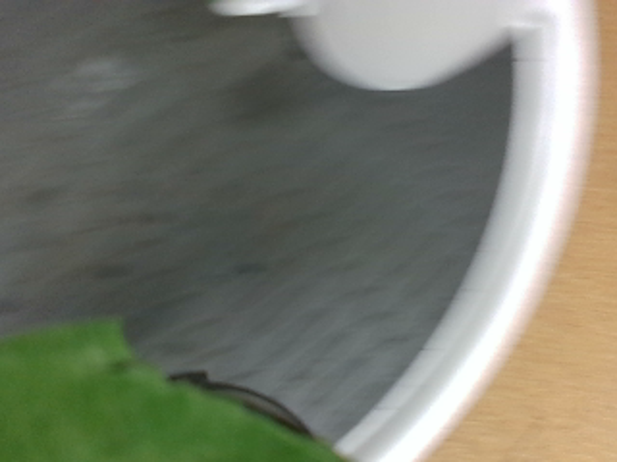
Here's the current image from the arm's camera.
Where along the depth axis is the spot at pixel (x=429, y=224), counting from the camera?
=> Roughly 0.192 meters from the viewpoint.
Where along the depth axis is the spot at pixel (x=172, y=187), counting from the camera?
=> Roughly 0.176 meters from the viewpoint.
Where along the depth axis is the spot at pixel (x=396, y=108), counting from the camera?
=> Roughly 0.193 meters from the viewpoint.
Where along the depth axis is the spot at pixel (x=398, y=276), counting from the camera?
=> Roughly 0.189 meters from the viewpoint.
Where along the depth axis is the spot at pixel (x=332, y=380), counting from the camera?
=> Roughly 0.180 meters from the viewpoint.
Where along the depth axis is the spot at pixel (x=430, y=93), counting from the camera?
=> Roughly 0.196 meters from the viewpoint.
